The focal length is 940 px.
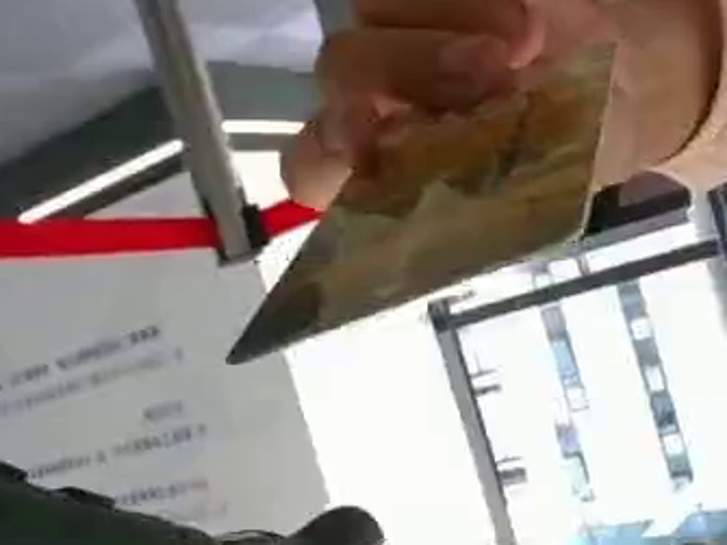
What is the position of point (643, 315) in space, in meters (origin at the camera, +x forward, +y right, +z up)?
(3.921, 1.207, -0.187)

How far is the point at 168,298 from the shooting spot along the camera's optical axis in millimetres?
3624

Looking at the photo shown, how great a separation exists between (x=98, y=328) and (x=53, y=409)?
0.460m

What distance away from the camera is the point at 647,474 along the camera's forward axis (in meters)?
3.971

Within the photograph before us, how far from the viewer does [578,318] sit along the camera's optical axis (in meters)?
4.083

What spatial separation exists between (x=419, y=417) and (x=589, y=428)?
0.792 metres

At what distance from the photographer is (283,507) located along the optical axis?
3452 millimetres

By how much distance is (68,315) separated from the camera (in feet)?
12.856

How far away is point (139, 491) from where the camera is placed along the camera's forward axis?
3830mm

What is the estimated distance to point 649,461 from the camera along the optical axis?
155.79 inches

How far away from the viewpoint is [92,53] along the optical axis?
3.021 metres

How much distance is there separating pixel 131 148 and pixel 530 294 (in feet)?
5.839

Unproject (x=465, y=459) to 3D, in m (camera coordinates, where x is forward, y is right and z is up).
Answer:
(4.144, 0.464, -0.839)

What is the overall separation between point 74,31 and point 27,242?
1786 mm

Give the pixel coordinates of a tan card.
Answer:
(439, 211)
